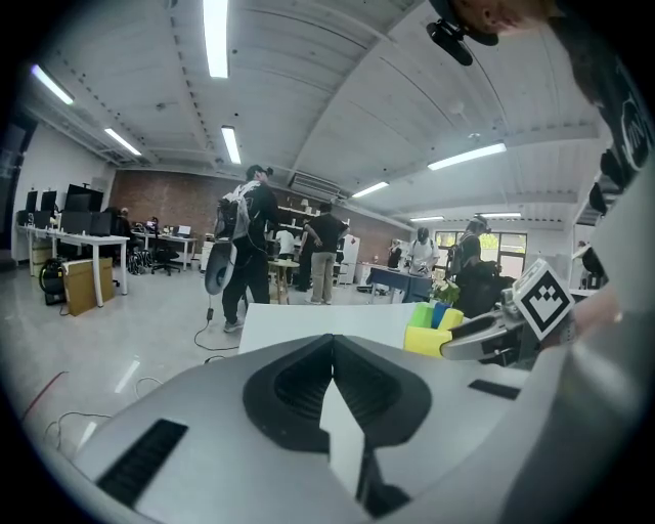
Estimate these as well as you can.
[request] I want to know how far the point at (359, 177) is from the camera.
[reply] The estimated depth of the point at (359, 177) from the camera is 3.53 metres.
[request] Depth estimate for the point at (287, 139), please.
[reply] Along the camera's viewing axis, the point at (287, 139) is 2.37 metres out.
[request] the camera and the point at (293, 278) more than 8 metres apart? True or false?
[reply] false
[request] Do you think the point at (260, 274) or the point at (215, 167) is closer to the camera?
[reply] Of the point at (215, 167) and the point at (260, 274), the one nearer the lens is the point at (260, 274).
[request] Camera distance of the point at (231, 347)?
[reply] The range from the camera to the point at (231, 347) is 1.15 metres.
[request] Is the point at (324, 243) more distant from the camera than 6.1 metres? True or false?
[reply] false
